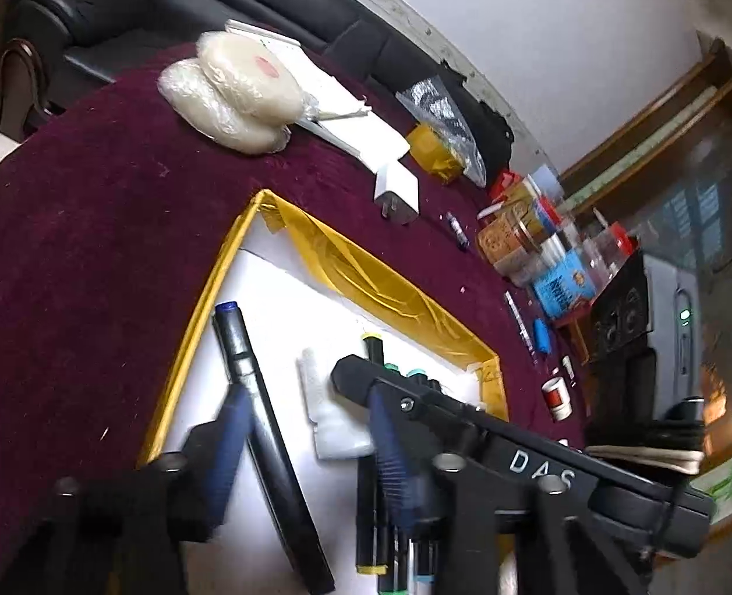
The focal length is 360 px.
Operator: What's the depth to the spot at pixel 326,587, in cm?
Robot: About 12.0 cm.
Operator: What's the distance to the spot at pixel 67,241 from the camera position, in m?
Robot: About 0.119 m.
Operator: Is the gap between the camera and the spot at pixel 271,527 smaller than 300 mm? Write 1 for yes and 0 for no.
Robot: 1
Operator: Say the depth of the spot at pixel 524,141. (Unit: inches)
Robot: About 65.9 in.
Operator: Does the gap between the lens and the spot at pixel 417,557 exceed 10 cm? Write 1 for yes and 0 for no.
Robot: 1
